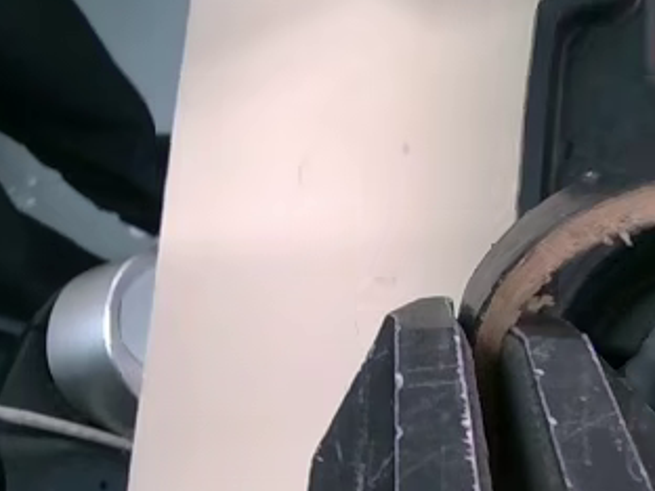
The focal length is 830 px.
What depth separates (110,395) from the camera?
1.198 ft

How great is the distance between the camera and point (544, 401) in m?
0.071

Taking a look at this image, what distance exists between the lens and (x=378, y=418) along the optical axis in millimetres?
70

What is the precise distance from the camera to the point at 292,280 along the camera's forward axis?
0.191 meters

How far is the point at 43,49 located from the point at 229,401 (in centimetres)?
76.4

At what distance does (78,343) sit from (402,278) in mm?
231

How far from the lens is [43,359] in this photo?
409mm

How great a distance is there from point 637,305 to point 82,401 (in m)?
0.312

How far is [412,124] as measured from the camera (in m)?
0.194

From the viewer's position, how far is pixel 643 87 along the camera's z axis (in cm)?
13.5

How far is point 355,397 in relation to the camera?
0.245 ft

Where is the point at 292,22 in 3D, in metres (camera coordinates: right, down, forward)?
(-0.008, -0.059, 0.226)

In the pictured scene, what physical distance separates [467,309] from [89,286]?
1.034ft

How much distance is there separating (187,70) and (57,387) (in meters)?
0.212

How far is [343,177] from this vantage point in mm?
197

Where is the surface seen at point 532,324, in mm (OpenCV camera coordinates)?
(21, 8, 85)

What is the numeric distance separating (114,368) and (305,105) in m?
0.193

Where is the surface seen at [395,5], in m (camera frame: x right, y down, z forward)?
(0.018, -0.060, 0.212)
